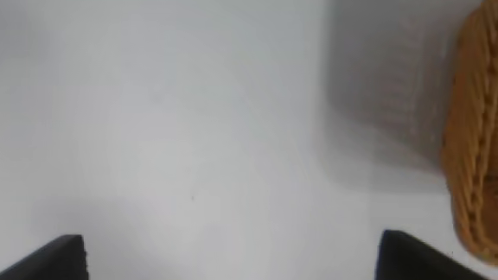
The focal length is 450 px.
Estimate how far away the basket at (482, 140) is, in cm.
26.0
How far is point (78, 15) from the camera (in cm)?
30.6
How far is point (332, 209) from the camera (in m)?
0.346
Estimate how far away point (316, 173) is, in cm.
33.9
